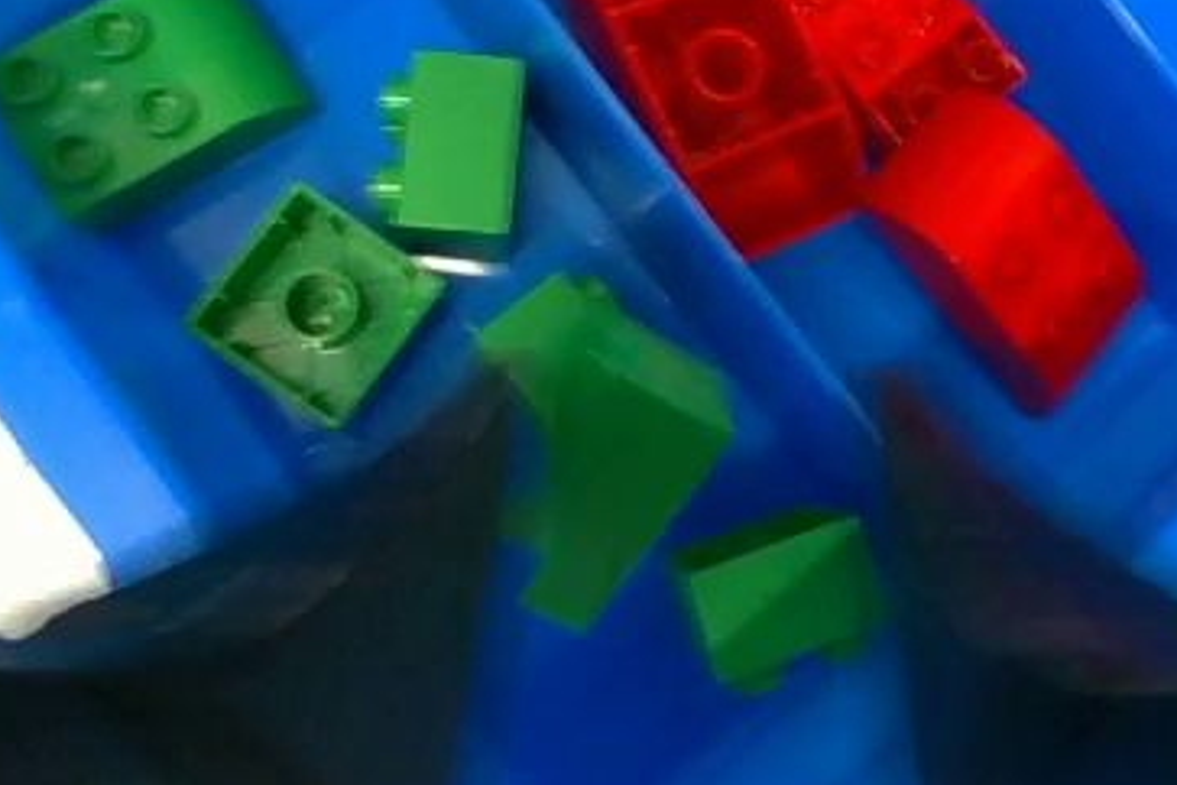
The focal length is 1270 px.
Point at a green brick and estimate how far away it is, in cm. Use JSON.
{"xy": [163, 79], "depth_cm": 22.3}
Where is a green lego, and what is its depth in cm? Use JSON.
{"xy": [322, 303], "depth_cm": 22.3}
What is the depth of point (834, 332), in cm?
25.9
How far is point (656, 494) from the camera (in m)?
0.202
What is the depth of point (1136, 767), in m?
0.071
